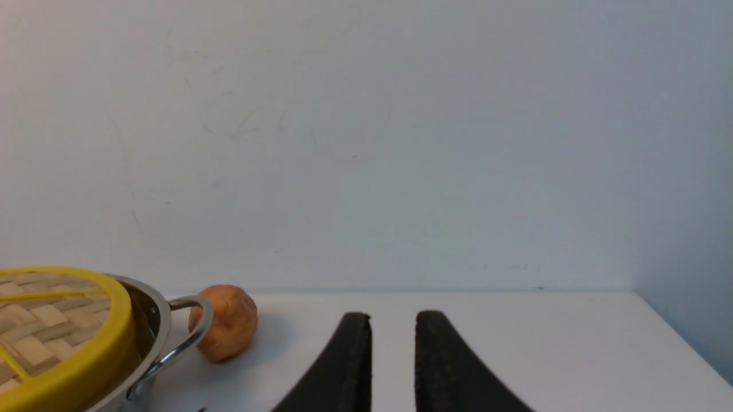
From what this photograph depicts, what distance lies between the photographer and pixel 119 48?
53.0 centimetres

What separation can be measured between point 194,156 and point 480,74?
1.045 ft

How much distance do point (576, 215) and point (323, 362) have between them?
553 millimetres

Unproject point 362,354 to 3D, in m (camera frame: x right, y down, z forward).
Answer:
(-0.003, 0.025, 0.095)

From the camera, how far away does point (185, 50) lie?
1.738 ft

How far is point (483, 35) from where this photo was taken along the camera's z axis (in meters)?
0.521

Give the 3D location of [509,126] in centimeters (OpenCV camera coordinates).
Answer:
(14.0, -9.5, 55.4)

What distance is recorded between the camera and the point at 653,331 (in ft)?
1.800

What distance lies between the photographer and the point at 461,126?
0.555 metres

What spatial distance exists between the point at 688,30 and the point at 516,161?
0.207 meters

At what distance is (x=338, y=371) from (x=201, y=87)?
513 mm

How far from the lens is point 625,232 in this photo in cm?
59.9

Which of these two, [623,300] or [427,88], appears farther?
[623,300]

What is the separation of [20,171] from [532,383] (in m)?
0.582

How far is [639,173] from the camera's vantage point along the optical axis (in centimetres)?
57.2

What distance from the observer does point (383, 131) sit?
0.558m

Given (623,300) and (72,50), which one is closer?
(72,50)

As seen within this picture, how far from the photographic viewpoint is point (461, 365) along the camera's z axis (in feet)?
0.294

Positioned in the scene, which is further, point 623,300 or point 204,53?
point 623,300

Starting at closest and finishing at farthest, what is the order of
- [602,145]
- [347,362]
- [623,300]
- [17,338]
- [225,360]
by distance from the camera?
1. [347,362]
2. [17,338]
3. [225,360]
4. [602,145]
5. [623,300]

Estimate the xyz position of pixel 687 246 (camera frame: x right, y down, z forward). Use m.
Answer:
(0.359, 0.036, 0.604)

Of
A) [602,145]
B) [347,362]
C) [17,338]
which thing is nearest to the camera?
[347,362]
